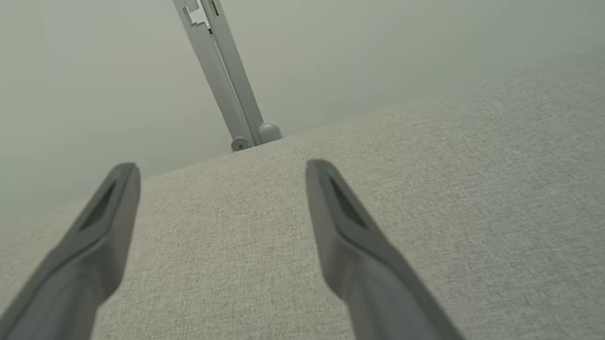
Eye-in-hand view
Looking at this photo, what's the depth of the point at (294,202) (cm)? 36.5 centimeters
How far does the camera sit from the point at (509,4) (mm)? 741 millimeters
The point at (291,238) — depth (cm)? 32.8 centimeters
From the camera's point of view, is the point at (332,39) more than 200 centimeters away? no
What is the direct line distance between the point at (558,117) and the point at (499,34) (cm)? 44.6 centimeters
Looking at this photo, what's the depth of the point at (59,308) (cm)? 6.4 centimeters
